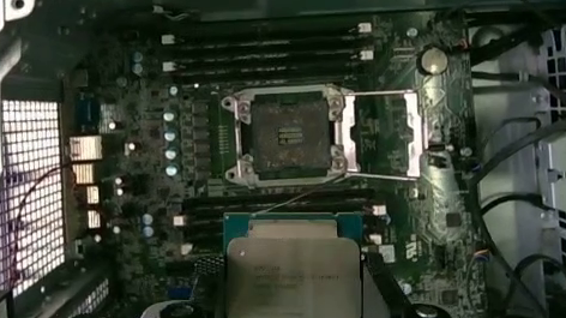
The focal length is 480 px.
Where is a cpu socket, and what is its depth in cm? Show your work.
Location: (293, 129)
Edges: (235, 139), (350, 132)
Span in the image = √((350 − 235)² + (139 − 132)²) = 115 px
Real span ≈ 8.7 cm
Distance = focal length × real span / span in the image = 480 × 8.7 / 115 = 36.3 cm
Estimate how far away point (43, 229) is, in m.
0.299
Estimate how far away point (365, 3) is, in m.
0.336
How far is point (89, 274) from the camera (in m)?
0.333
